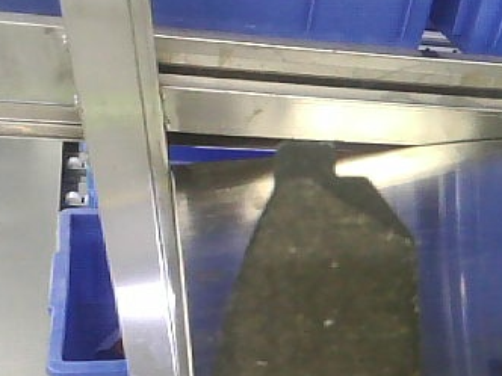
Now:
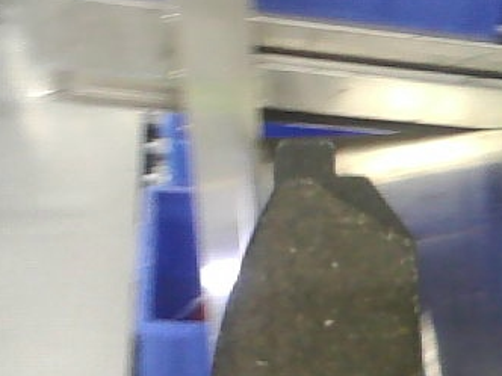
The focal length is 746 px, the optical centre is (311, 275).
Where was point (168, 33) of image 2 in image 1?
[67, 54]
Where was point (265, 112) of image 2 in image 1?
[172, 136]
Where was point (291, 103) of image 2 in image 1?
[201, 126]
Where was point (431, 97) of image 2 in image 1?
[353, 114]
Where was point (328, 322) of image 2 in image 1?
moved
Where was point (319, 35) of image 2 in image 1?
[231, 51]
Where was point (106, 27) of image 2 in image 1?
out of view
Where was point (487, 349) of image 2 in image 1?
out of view
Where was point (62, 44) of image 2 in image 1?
out of view
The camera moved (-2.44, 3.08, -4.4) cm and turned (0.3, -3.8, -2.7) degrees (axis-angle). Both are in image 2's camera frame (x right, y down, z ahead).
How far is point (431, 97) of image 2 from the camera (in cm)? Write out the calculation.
Match in image 1: (353, 114)
Lens distortion: small
With the camera's turn undone = (353, 114) rotated by (-0.3, 3.8, 2.7) degrees = (410, 120)
Shift in y = 120 − 97 = 23 px
Pixels from centre = 120 − 275 = -155 px
Depth = (focal length × move down − pixels from centre × move ahead) / shift = (746 × 3.08 − (-155) × (-4.4)) / 23 = (2297.68 − 682) / 23 = 1615.68 / 23 = 70.2 cm
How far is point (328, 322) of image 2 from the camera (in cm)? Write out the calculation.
Match in image 1: it moved, so can't triangulate
Estimated depth ≈ 11.8 cm
